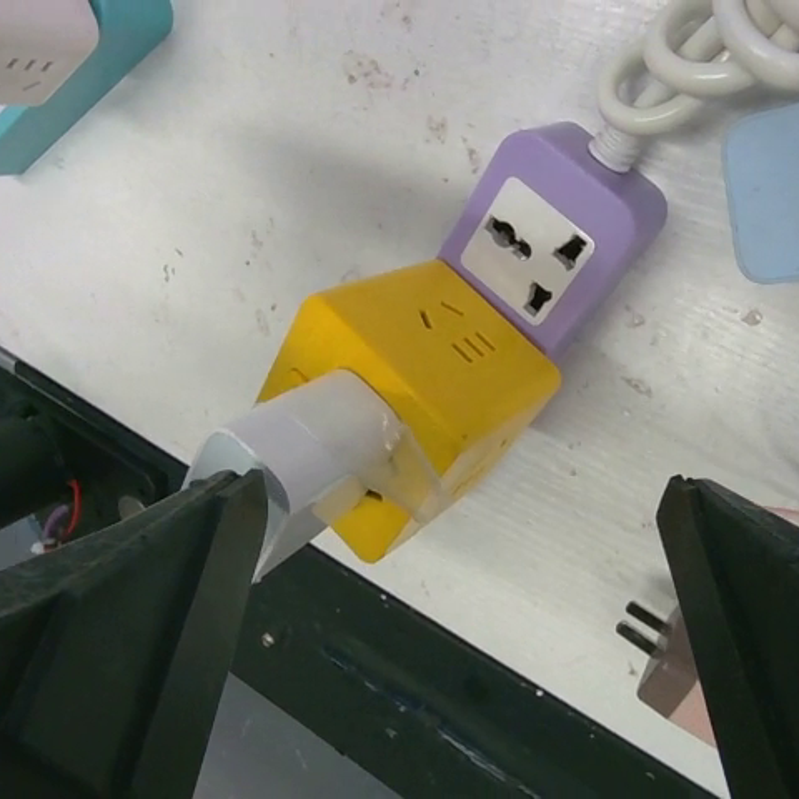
For the yellow adapter, the stationary target, which direction must the plug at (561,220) be moved horizontally in the image?
A: left
B: right
Answer:
A
Is the plug too wide for a 4 inches grip?
A: No
B: Yes
Answer:
A
